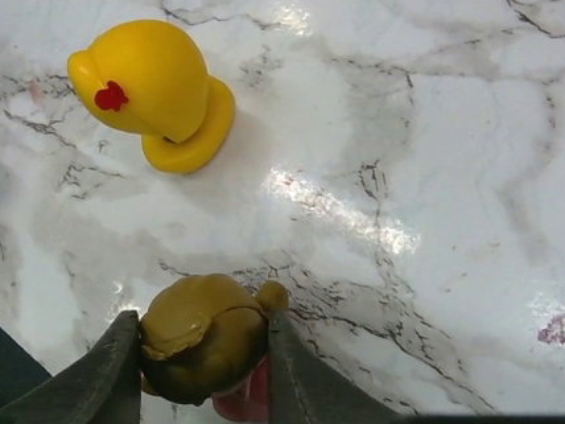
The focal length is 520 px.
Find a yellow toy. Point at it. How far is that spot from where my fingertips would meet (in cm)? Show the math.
Where the fingertips would meet: at (208, 326), depth ≈ 14.9 cm
Yellow toy: at (141, 79), depth ≈ 14.8 cm
Ahead = object depth - fingertip depth = 14.8 - 14.9 = -0.1 cm
Right of the fingertips ≈ -1.9 cm
Down from the fingertips ≈ -7.0 cm
Straight-line distance = sqrt(ahead^2 + right^2 + down^2) = sqrt((-0.1)^2 + (-1.9)^2 + (-7.0)^2) = 7.3 cm
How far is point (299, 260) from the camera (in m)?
0.173
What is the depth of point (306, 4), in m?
0.190
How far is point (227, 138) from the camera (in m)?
0.191
